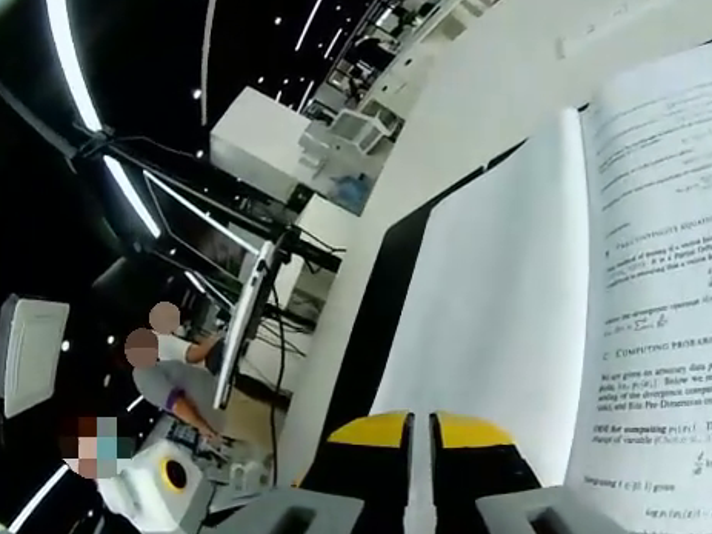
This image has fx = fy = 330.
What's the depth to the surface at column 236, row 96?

About 4230mm.

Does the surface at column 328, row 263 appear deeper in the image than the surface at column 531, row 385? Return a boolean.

True

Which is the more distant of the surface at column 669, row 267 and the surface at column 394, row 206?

The surface at column 394, row 206.

